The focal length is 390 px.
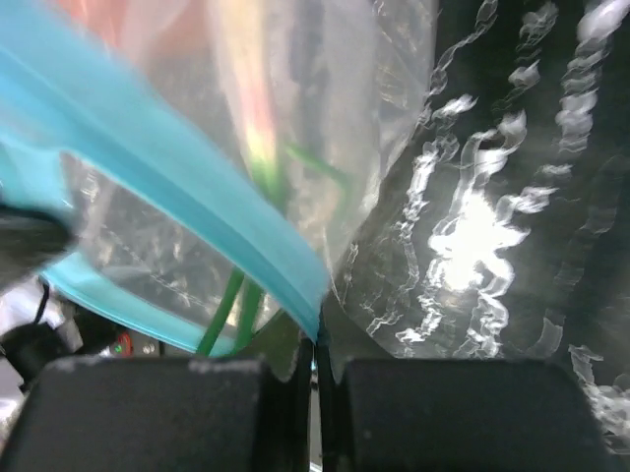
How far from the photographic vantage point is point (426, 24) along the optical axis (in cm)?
28.2

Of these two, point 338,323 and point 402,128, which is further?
point 402,128

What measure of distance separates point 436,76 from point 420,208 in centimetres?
10.6

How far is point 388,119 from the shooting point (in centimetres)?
31.6

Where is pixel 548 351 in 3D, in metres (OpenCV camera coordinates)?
(0.199, 0.097, 0.331)

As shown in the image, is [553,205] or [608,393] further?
[608,393]

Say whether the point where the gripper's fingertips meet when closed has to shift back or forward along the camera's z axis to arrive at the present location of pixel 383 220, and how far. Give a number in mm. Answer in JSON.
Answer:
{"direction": "forward", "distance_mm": 200}

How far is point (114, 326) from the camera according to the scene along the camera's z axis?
546 millimetres

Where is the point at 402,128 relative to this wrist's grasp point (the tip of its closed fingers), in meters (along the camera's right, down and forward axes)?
(0.070, -0.111, 0.165)

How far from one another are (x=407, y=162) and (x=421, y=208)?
1.64 inches

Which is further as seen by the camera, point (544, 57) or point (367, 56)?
point (367, 56)

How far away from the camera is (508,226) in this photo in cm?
30.9

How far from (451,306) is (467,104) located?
0.17m

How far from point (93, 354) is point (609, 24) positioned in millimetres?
635

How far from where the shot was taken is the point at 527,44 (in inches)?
10.38

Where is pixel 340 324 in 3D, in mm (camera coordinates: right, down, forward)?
(5, 22, 99)

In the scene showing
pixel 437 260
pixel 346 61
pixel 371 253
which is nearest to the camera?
pixel 346 61

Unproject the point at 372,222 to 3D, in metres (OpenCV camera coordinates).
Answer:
(0.049, -0.016, 0.353)

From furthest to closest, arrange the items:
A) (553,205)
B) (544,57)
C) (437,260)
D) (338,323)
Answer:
(437,260) → (553,205) → (544,57) → (338,323)

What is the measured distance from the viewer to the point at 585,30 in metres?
0.25

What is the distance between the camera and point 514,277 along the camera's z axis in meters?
0.32

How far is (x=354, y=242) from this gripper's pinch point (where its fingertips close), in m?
0.22

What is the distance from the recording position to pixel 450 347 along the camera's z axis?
0.37m

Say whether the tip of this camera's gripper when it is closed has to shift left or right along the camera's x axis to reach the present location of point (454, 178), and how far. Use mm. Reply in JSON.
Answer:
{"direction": "right", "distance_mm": 112}

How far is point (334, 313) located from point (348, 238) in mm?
261

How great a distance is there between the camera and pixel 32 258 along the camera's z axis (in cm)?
9.8

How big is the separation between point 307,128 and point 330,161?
35 millimetres
